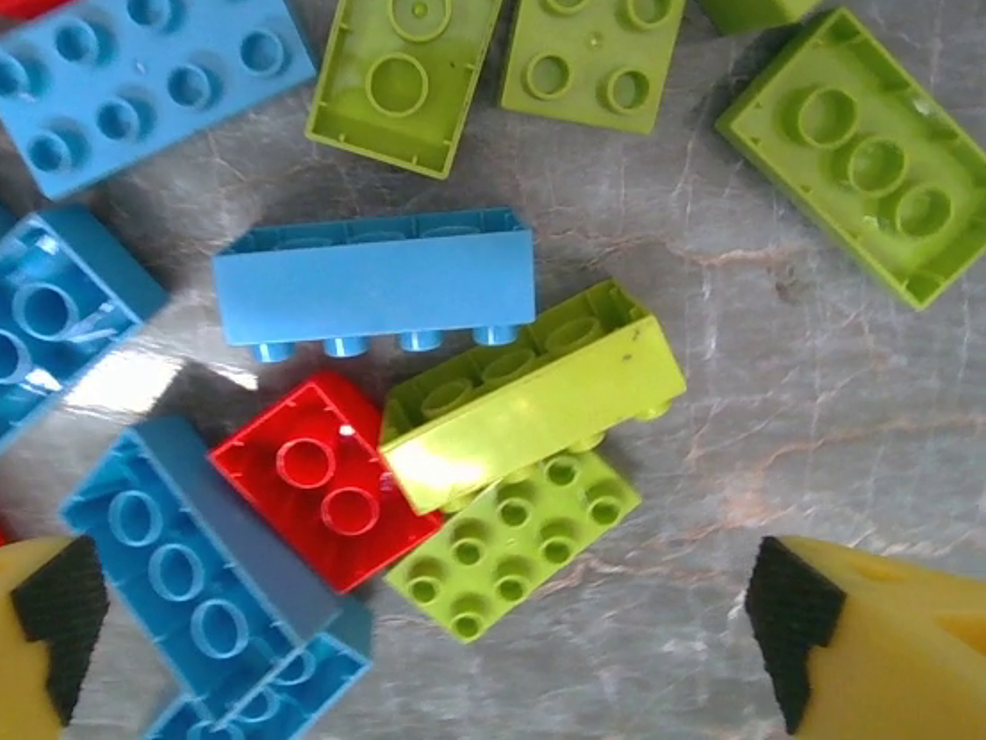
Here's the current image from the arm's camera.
### How close are the fingertips to the red brick seen at (318, 482), distance-wise?
That's about 2.9 inches.

### Follow the gripper's pointing line: does it get within 0.38 inches of the yellow-green brick seen at (532, 393)? (yes/no)
No

### From the jaws, how far left or right is the studded green brick seen at (514, 544)?
Approximately 0.9 inches right.

### Would the hand remain short of the studded green brick seen at (514, 544) following a 2 inches forward move along its axis? (yes/no)
Yes

